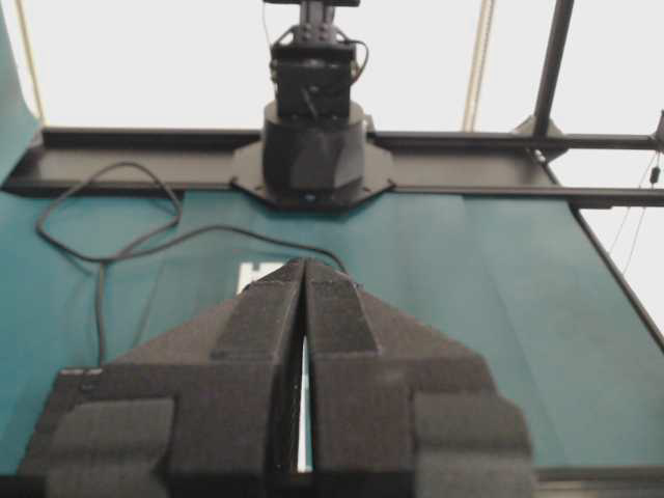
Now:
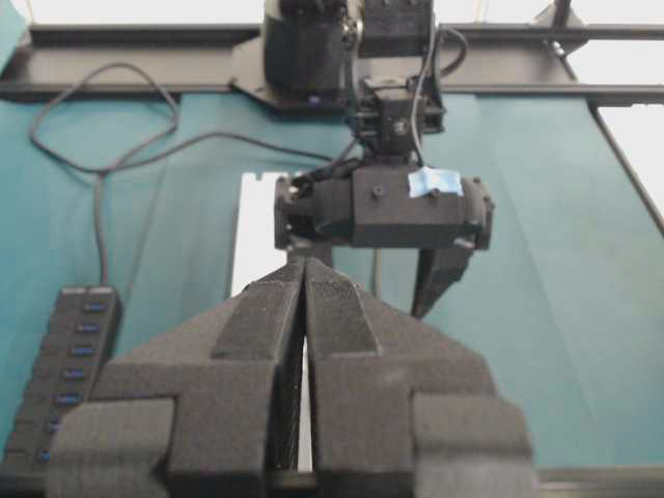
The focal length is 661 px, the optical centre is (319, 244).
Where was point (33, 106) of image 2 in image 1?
[42, 200]
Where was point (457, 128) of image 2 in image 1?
[445, 225]
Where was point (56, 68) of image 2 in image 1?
[66, 167]
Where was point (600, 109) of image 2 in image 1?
[581, 210]
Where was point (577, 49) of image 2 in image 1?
[558, 157]
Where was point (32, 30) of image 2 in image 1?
[44, 132]
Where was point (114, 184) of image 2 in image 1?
[116, 272]
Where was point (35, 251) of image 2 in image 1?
[36, 334]
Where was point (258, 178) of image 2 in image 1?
[256, 269]
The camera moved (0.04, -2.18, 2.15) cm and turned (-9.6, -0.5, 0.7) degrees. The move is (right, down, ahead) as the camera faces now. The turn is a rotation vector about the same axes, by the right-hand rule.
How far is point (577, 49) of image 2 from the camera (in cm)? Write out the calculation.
In image 1: (558, 157)
Lens distortion: small
Corrected for the turn = (558, 157) rotated by (9.6, 0.5, -0.7) degrees = (572, 37)
Shift in y = 37 - 49 = -12 px
Pixels from centre = 37 - 244 = -207 px
Depth = (focal length * move down - pixels from centre * move ahead) / shift = (661 * (-2.18) - (-207) * 2.15) / (-12) = (-1440.98 - (-445.05)) / (-12) = -995.93 / (-12) = 83.0 cm
